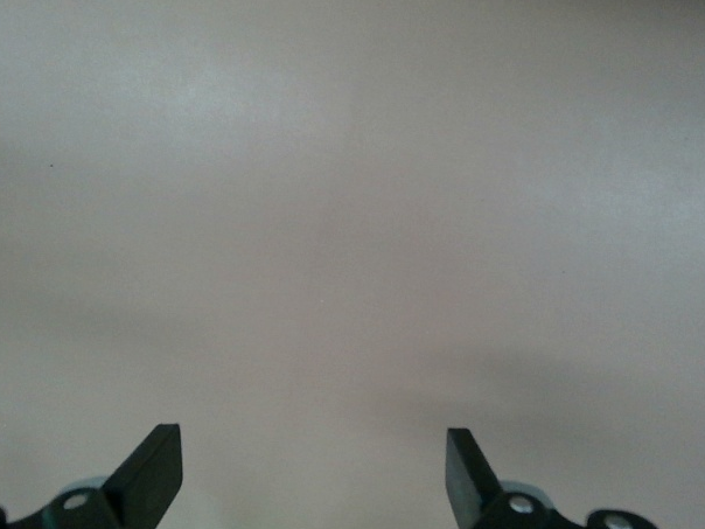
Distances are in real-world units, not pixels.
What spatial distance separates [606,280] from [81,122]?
0.658 m

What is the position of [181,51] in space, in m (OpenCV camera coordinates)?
(-0.200, -0.248, 0.525)

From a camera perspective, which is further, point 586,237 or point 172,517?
point 172,517

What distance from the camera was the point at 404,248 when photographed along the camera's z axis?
542mm

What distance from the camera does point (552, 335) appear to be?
1.796 feet

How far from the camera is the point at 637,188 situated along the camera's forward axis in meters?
0.522

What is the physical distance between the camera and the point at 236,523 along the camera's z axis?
600 millimetres

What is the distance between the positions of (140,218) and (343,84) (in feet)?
0.966

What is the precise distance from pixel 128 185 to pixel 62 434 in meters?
0.351

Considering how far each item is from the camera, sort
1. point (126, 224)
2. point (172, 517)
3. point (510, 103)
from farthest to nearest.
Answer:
point (172, 517) > point (126, 224) > point (510, 103)

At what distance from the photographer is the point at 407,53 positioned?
0.515 meters

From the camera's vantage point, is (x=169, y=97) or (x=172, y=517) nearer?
(x=169, y=97)

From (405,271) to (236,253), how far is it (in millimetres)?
207

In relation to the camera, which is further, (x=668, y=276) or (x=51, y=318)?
(x=51, y=318)

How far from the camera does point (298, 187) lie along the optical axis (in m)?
0.539

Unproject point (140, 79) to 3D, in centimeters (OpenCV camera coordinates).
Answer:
(-25.1, -21.8, 53.1)

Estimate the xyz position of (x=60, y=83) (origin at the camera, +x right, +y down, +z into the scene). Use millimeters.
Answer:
(-350, -217, 536)

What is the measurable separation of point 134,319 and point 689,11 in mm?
732

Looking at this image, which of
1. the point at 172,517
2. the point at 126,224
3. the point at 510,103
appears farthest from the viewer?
the point at 172,517

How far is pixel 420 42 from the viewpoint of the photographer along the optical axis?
0.512 meters

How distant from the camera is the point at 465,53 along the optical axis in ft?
1.679

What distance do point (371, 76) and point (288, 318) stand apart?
30.2 cm

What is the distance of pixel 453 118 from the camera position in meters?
0.521
